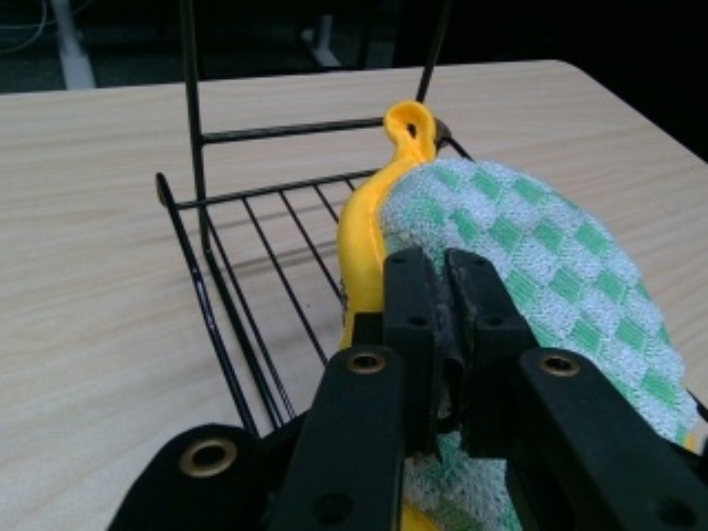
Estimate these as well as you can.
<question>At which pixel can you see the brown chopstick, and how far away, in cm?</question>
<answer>I can't spot any brown chopstick.</answer>
<question>Is the spot at (29, 111) more in the foreground than the spot at (204, 361)? Reply YES or NO.</question>
<answer>NO</answer>
